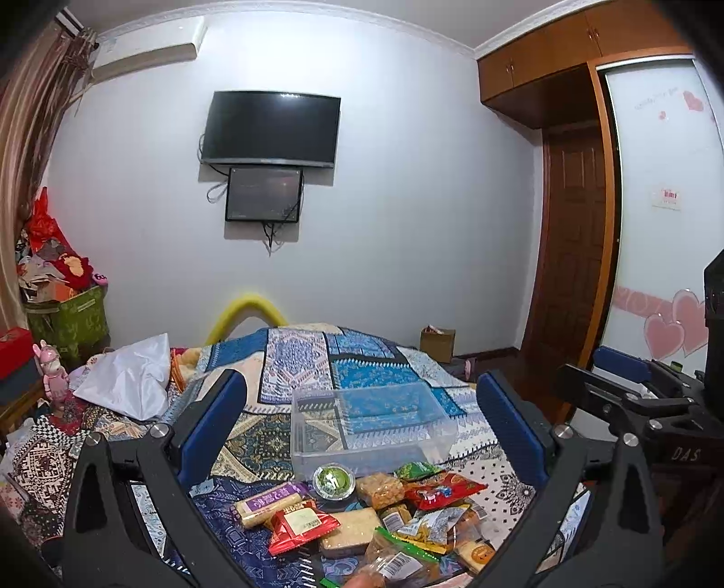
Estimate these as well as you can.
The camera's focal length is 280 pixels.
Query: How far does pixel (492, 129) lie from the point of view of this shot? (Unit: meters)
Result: The depth is 1.67 metres.
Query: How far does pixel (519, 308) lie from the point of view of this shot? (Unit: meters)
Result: The depth is 2.14 metres.
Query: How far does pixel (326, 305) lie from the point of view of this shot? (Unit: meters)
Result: The depth is 1.61 metres.
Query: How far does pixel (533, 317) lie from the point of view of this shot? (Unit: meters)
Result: The depth is 2.02 metres.
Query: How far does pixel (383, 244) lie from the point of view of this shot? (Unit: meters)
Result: The depth is 1.63 metres.
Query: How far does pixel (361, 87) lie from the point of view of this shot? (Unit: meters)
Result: The depth is 1.35 metres.
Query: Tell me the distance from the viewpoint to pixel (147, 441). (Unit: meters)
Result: Approximately 0.05 metres.
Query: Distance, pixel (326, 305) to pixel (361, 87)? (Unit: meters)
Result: I'd say 1.36 metres.
